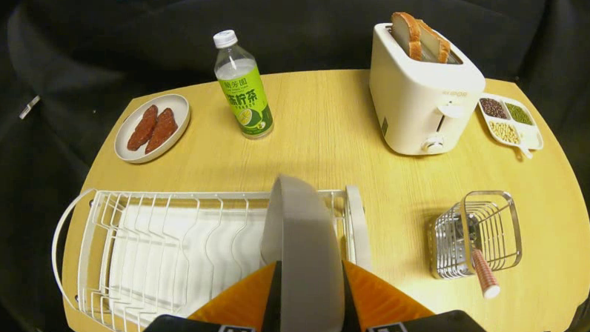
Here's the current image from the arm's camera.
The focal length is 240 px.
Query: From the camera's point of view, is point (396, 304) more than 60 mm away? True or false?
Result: true
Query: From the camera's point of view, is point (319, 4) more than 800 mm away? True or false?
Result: false
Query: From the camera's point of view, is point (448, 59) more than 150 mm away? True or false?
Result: true
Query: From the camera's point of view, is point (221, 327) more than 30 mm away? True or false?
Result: true
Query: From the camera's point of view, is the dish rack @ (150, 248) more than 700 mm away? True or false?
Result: false
